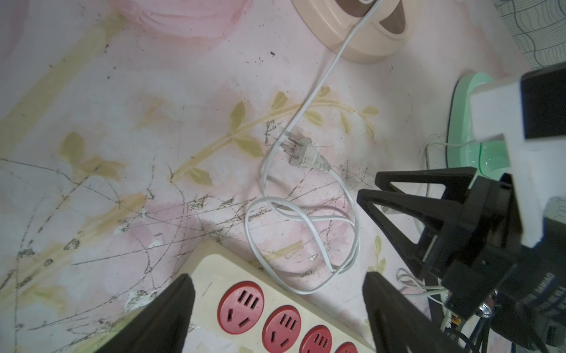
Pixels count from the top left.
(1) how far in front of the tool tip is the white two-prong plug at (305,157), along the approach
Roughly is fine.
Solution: 5 in
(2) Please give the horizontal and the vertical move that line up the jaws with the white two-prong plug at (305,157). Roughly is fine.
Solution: right: 1 in, up: 0 in
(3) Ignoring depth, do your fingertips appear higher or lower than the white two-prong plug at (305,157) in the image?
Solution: lower
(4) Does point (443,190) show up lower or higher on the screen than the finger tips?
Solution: higher
